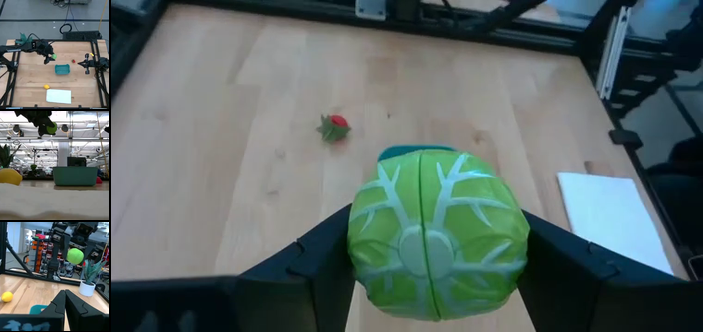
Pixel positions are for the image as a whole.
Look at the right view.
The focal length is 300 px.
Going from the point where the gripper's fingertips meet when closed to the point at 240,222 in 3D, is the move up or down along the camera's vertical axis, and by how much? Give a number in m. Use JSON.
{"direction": "down", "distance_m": 0.037}

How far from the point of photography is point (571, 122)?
490 mm

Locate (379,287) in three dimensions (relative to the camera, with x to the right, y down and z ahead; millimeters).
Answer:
(-8, 31, 79)

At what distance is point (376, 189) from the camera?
0.085m

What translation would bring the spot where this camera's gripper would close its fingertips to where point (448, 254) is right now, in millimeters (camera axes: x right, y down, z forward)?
(0, 2, -35)

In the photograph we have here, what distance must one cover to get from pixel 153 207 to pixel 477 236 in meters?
0.363

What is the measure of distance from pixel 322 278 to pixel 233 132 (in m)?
0.365

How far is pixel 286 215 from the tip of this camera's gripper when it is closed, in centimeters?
26.3

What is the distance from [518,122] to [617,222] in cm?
19.4

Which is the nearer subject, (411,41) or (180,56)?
(180,56)

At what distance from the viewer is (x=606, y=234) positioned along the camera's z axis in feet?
1.262

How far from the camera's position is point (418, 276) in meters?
0.075

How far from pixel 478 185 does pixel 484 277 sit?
0.94 inches

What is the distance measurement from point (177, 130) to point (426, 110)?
317 millimetres

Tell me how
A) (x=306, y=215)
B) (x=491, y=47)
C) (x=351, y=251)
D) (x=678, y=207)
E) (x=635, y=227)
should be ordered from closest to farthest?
1. (x=351, y=251)
2. (x=306, y=215)
3. (x=635, y=227)
4. (x=678, y=207)
5. (x=491, y=47)

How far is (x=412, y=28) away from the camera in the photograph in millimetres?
521

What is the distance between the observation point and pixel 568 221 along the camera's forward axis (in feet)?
1.279

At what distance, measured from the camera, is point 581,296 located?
0.213 ft

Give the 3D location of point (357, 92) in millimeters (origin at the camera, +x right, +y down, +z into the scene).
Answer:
(-76, -111, 436)

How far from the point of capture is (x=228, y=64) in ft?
1.361

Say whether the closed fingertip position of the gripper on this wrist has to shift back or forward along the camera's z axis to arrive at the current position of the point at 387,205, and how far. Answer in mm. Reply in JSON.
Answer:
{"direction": "back", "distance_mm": 29}

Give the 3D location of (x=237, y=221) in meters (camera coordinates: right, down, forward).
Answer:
(-0.181, 0.055, 0.314)

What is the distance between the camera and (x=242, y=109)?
384 mm

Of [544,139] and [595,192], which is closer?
[595,192]

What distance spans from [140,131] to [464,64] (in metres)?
0.460

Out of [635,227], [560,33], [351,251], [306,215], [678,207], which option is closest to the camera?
[351,251]

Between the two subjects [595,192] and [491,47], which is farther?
[491,47]
